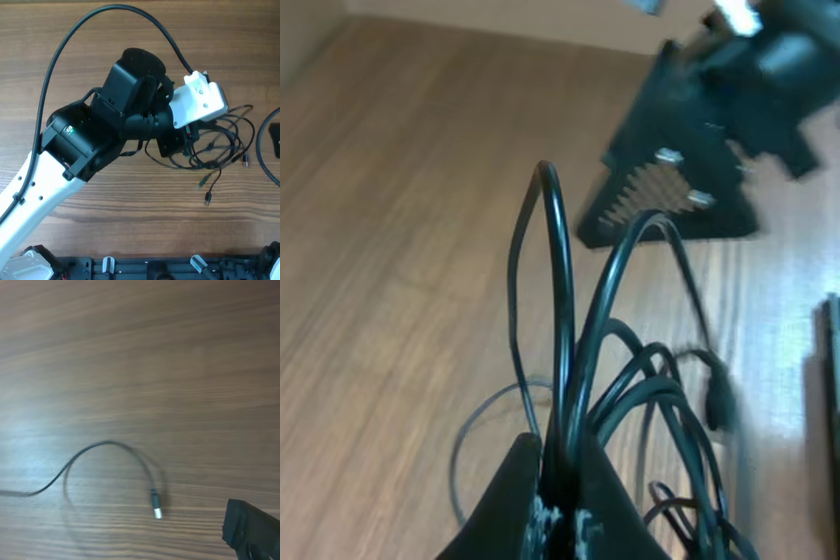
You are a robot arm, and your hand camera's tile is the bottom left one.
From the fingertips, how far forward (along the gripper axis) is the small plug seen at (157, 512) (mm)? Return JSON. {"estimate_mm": 166}
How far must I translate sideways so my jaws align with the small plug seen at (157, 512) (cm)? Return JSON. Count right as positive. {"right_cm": 5.9}
